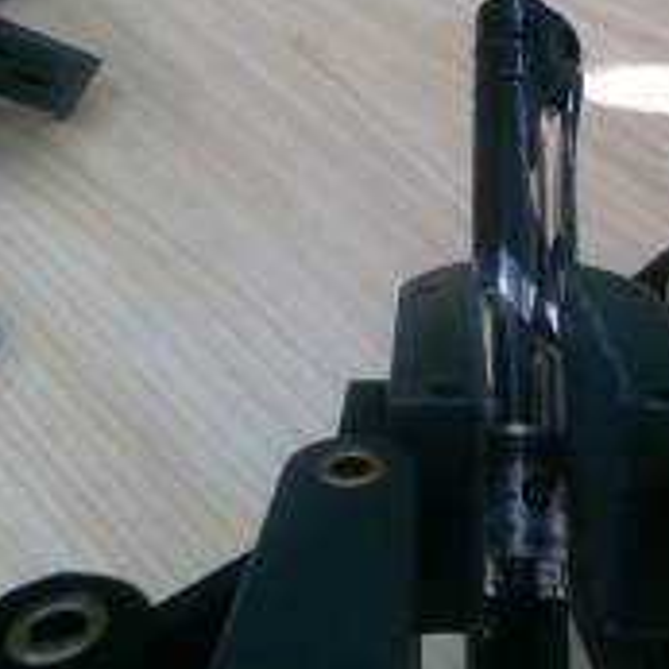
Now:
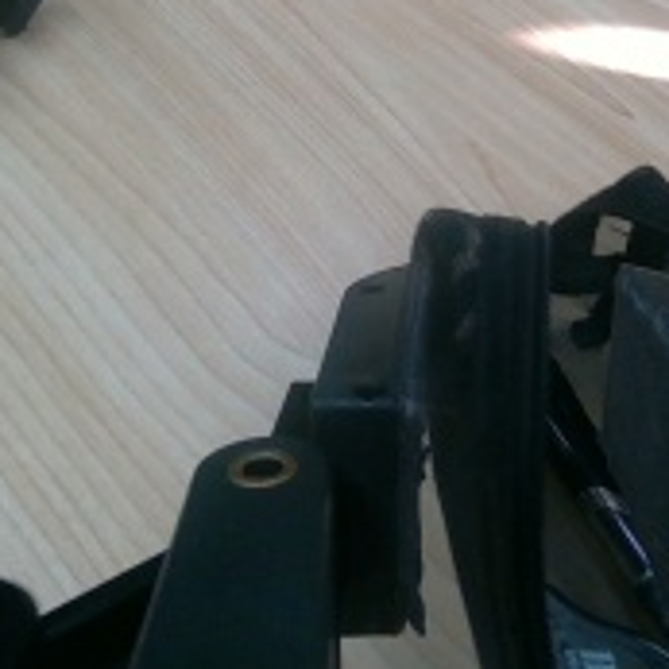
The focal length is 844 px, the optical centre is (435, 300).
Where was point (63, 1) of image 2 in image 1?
[107, 81]
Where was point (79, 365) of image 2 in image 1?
[169, 443]
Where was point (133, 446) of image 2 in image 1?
[231, 520]
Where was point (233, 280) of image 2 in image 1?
[307, 347]
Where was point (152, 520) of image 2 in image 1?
hidden
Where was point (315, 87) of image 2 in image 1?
[359, 148]
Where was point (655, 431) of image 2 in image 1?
on the gripper
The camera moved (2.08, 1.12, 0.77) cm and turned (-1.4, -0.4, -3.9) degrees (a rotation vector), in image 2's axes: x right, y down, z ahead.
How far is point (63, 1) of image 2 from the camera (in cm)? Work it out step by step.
Same point in image 1: (107, 81)
Lens distortion: small
With the camera's turn undone = (107, 81) rotated by (1.4, 0.4, 3.9) degrees = (128, 38)
Disparity in x = 128 - 63 = 65 px
Pixels from centre = 128 - 435 = -307 px
Depth = (focal length * move right - pixels from centre * move ahead) / disparity = (844 * 2.08 - (-307) * 0.77) / 65 = (1755.52 - (-236.39)) / 65 = 1991.91 / 65 = 30.6 cm
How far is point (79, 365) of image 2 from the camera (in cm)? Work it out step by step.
Same point in image 1: (169, 443)
Lens distortion: small
With the camera's turn undone = (169, 443) rotated by (1.4, 0.4, 3.9) degrees = (168, 404)
Disparity in x = 168 - 79 = 89 px
Pixels from centre = 168 - 435 = -267 px
Depth = (focal length * move right - pixels from centre * move ahead) / disparity = (844 * 2.08 - (-267) * 0.77) / 89 = (1755.52 - (-205.59)) / 89 = 1961.11 / 89 = 22.0 cm
